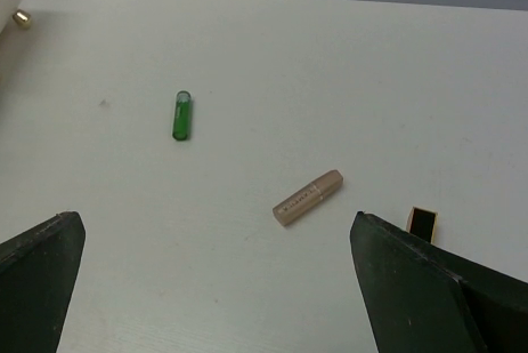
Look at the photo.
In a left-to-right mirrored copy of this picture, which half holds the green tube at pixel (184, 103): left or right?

Right

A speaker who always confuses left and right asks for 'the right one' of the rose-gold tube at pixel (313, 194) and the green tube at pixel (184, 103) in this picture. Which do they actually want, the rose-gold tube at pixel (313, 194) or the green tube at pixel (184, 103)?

The green tube

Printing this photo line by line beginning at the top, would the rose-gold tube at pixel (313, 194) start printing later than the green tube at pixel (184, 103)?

Yes

